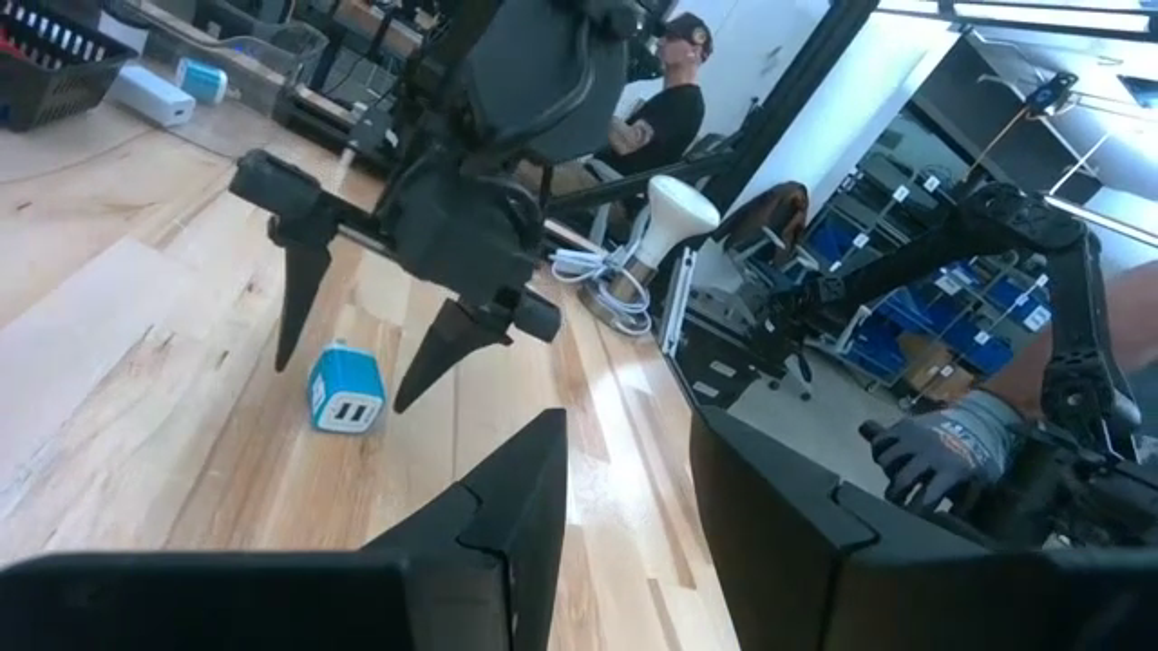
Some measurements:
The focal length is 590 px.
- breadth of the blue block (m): 0.04
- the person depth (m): 2.22
